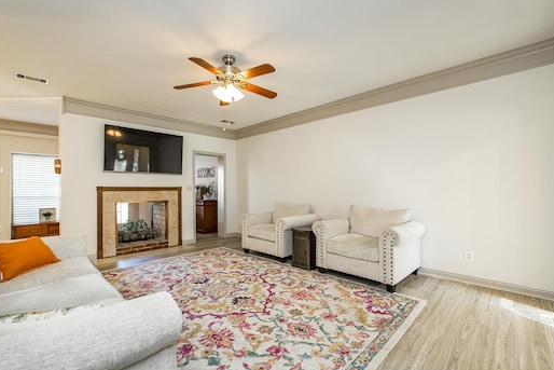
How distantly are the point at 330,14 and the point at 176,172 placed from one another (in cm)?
413

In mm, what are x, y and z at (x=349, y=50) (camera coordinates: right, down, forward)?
(759, -1412, 2916)

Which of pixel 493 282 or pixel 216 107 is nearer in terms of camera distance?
pixel 493 282

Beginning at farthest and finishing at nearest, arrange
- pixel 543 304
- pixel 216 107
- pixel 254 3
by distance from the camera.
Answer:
pixel 216 107, pixel 543 304, pixel 254 3

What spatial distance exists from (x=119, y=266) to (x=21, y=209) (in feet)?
11.6

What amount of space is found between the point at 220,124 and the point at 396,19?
4.20 m

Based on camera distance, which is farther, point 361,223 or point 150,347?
point 361,223

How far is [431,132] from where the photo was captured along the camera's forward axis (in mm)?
3609

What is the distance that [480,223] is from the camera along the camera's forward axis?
3.23 meters

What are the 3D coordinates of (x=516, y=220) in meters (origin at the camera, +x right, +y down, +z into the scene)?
(2.61, 0.39, 3.02)

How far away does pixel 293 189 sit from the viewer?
17.4 ft

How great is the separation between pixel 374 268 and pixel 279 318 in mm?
1357

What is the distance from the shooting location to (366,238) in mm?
3606

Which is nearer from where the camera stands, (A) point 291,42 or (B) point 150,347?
(B) point 150,347

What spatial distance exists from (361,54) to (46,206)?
22.9 feet

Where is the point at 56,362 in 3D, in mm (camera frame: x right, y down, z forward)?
(-632, 510, 735)

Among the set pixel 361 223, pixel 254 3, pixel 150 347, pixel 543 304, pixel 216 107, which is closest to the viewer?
pixel 150 347

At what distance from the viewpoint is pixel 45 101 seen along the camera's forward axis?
422cm

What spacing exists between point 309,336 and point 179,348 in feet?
3.20

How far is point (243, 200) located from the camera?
637cm

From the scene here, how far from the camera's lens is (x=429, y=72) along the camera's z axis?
11.6 ft

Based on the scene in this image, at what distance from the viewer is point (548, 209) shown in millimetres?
2868

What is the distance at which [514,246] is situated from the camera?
9.91ft
